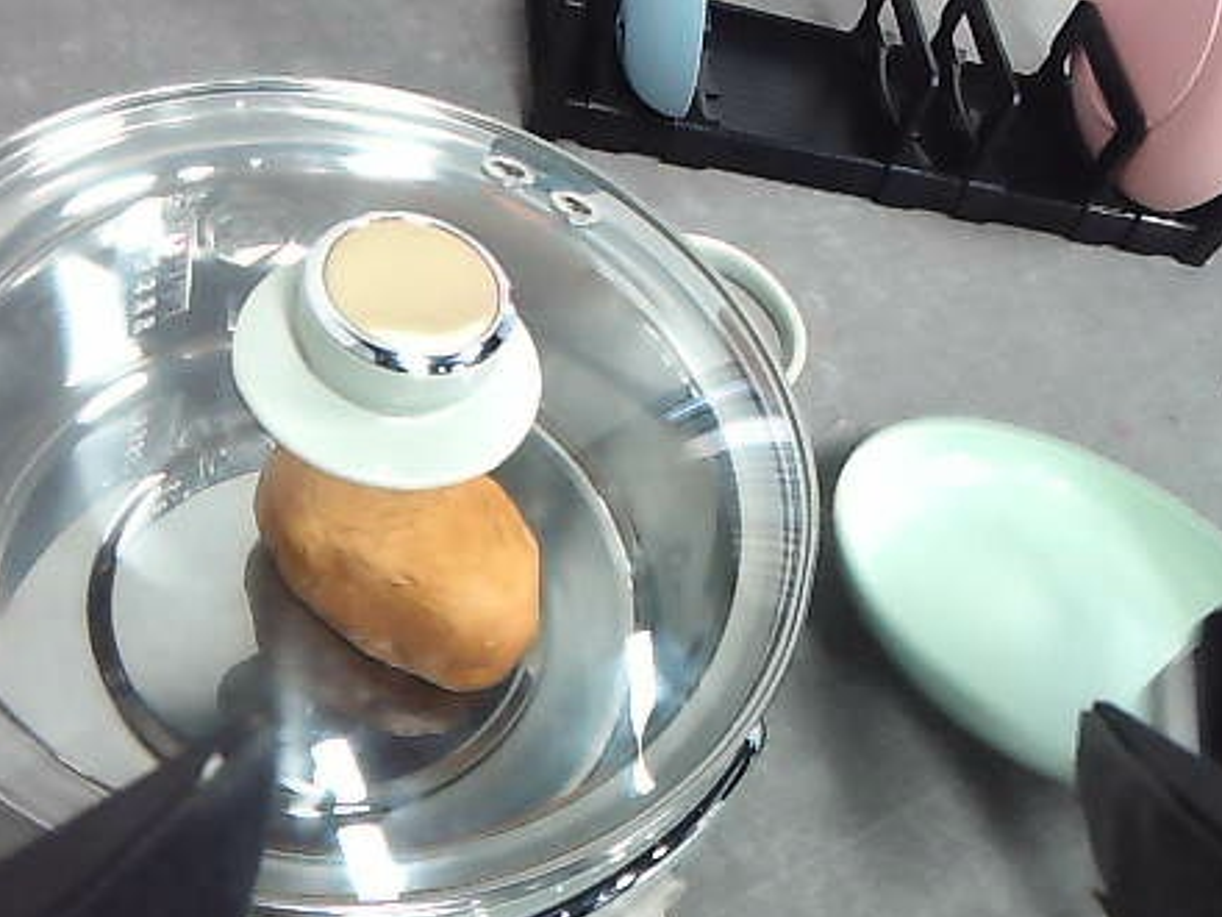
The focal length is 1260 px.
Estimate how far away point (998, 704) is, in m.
0.490
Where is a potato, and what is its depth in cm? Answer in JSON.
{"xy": [426, 579], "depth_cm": 34.8}
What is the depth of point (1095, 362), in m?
0.667
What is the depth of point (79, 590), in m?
0.374
